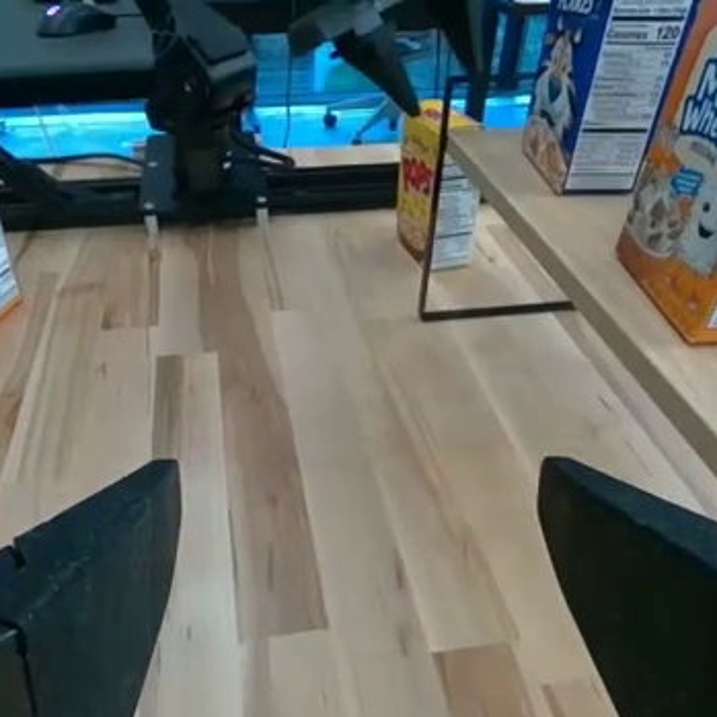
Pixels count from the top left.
Would lifting the blue cereal box @ (613, 40) straight up in the picture leave it on the right side of the image?
[A] no
[B] yes
[B] yes
If I poke the blue cereal box @ (613, 40) on its right side, will it slide toward the centre of the photo?
[A] no
[B] yes
[B] yes
